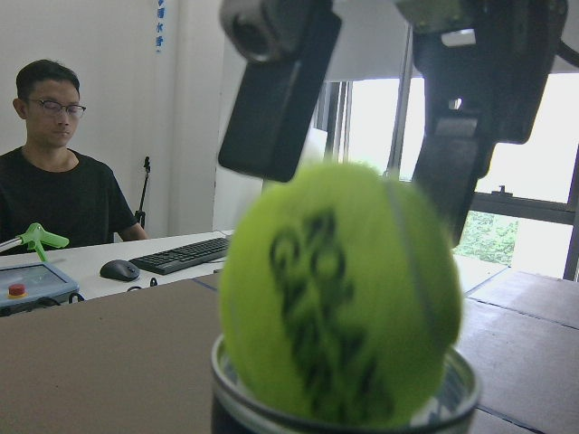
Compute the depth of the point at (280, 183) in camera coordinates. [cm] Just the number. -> 18.0
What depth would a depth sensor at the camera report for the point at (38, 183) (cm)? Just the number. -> 136.2
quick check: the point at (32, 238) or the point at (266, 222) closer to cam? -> point at (266, 222)
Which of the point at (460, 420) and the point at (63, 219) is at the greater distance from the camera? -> point at (63, 219)
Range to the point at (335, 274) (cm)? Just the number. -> 17.7
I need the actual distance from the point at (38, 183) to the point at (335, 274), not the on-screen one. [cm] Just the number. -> 145.6
